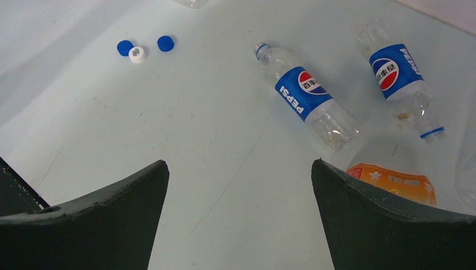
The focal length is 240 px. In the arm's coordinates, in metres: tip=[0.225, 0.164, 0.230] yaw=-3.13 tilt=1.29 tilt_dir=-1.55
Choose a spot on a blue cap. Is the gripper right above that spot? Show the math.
Blue cap: pixel (165, 44)
Spot straight below the gripper: (245, 208)
Error right in the image ≈ -0.149 m
Error up in the image ≈ 0.300 m
Image right, in the arm's axes = (cos(yaw), sin(yaw)) = (cos(-3.13), sin(-3.13)) = (-1.000, -0.012)
Image up, in the arm's axes = (-sin(yaw), cos(yaw)) = (0.012, -1.000)
Move = error right × image right + error up × image up = -0.149 × (-1.000, -0.012) + 0.300 × (0.012, -1.000) = (0.153, -0.298) m
Target = tip + move = (0.225, 0.164) + (0.153, -0.298) = (0.378, -0.134) m
Distance to move = √(0.153² + (-0.298)²) = 0.335 m
Lined up (within 0.02 m)? 0.335 ≥ 0.02, so no
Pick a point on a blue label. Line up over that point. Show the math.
Blue label: pixel (394, 67)
Spot straight below the gripper: (245, 208)
Error right in the image ≈ 0.241 m
Error up in the image ≈ 0.207 m
Image right, in the arm's axes = (cos(yaw), sin(yaw)) = (cos(-3.13), sin(-3.13)) = (-1.000, -0.012)
Image up, in the arm's axes = (-sin(yaw), cos(yaw)) = (0.012, -1.000)
Move = error right × image right + error up × image up = 0.241 × (-1.000, -0.012) + 0.207 × (0.012, -1.000) = (-0.239, -0.210) m
Target = tip + move = (0.225, 0.164) + (-0.239, -0.210) = (-0.014, -0.046) m
Distance to move = √((-0.239)² + (-0.210)²) = 0.318 m
Lined up before the move (within 0.02 m)? 0.318 ≥ 0.02, so no
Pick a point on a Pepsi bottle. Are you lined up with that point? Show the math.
Pepsi bottle: pixel (333, 126)
Spot straight below the gripper: (245, 208)
Error right in the image ≈ 0.132 m
Error up in the image ≈ 0.110 m
Image right, in the arm's axes = (cos(yaw), sin(yaw)) = (cos(-3.13), sin(-3.13)) = (-1.000, -0.012)
Image up, in the arm's axes = (-sin(yaw), cos(yaw)) = (0.012, -1.000)
Move = error right × image right + error up × image up = 0.132 × (-1.000, -0.012) + 0.110 × (0.012, -1.000) = (-0.131, -0.112) m
Target = tip + move = (0.225, 0.164) + (-0.131, -0.112) = (0.094, 0.052) m
Distance to move = √((-0.131)² + (-0.112)²) = 0.172 m
Lined up (within 0.02 m)? 0.172 ≥ 0.02, so no
